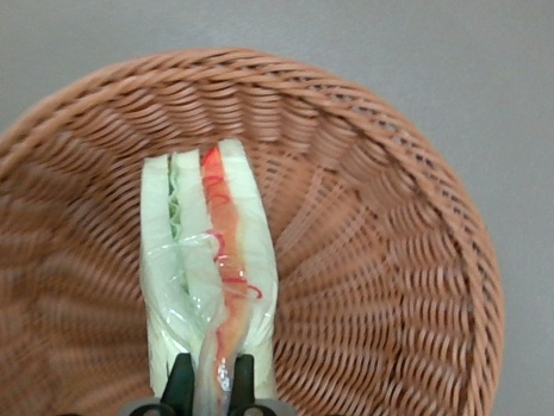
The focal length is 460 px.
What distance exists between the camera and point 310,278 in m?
0.27

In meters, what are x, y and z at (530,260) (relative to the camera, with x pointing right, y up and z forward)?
(0.158, -0.033, 0.295)

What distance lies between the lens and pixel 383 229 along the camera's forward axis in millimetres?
271

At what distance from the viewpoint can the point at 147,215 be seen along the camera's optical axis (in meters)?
0.17

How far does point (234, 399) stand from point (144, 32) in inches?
8.54

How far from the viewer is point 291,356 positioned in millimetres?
275

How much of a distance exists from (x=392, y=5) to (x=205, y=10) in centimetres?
10.6

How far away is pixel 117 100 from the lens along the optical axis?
0.22 m

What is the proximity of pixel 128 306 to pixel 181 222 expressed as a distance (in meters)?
0.12

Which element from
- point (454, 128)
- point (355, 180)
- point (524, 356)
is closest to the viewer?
point (355, 180)

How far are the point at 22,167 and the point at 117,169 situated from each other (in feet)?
0.17

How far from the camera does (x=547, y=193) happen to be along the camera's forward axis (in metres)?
0.29

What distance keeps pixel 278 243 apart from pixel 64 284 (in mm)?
128

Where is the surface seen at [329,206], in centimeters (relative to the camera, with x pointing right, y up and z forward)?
(2.9, 0.0, 26.7)

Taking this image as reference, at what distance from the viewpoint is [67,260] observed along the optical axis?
263 millimetres

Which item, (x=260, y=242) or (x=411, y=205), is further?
(x=411, y=205)

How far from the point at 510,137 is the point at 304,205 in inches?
5.17

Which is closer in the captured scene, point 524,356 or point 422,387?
point 422,387

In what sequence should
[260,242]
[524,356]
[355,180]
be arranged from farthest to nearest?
[524,356], [355,180], [260,242]

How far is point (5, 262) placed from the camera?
9.58 inches

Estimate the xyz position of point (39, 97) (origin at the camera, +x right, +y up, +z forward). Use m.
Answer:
(-0.138, 0.065, 0.264)

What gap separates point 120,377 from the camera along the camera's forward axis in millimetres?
272

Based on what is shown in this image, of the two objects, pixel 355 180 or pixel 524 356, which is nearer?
pixel 355 180
